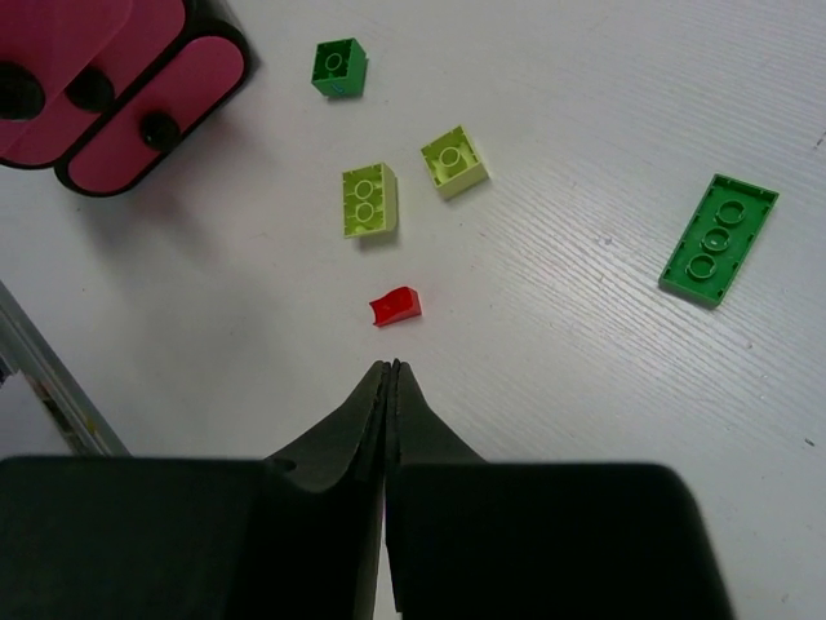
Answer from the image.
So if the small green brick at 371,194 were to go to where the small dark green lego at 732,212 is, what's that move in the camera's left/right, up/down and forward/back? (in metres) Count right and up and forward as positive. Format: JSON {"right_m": 0.196, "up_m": -0.026, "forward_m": -0.070}
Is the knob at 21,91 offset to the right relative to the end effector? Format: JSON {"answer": false}
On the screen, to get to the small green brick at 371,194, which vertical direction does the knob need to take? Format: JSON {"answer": "down"}
